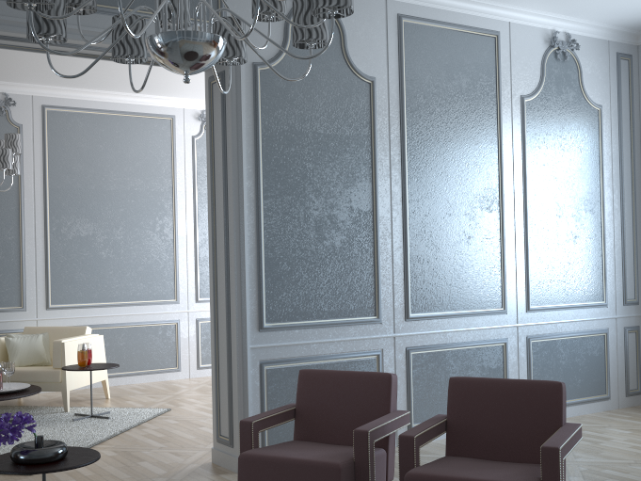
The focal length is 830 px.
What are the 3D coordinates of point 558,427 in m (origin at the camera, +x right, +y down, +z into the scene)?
(0.89, 0.70, 3.14)

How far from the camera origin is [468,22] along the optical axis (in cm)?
537

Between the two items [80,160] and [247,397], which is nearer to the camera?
[247,397]

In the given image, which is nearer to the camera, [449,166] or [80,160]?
[449,166]

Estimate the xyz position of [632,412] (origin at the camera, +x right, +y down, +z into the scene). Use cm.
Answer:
(218, 121, 590)

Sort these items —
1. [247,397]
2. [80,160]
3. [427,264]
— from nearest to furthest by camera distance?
1. [247,397]
2. [427,264]
3. [80,160]

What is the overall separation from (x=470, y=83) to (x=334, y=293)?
169 cm

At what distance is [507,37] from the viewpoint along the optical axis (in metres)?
5.56

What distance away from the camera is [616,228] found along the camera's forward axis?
6.11 m

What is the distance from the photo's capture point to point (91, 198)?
7.67 metres

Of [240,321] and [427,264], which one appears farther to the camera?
[427,264]

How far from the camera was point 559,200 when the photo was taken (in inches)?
228

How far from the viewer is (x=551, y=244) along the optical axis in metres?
5.72

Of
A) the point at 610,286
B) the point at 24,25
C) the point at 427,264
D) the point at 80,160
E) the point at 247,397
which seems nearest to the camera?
the point at 24,25

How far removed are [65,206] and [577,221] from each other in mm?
4433

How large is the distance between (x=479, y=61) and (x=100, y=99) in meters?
3.86

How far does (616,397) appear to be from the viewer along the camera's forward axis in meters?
6.04

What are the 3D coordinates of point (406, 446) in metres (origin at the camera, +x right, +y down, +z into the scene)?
(0.31, 0.75, 3.02)

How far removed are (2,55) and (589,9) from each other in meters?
4.27

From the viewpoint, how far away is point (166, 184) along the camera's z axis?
8086 millimetres

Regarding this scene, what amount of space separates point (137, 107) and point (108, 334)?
7.13 feet

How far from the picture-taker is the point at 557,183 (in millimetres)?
5780

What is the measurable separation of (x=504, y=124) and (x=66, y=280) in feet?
13.8
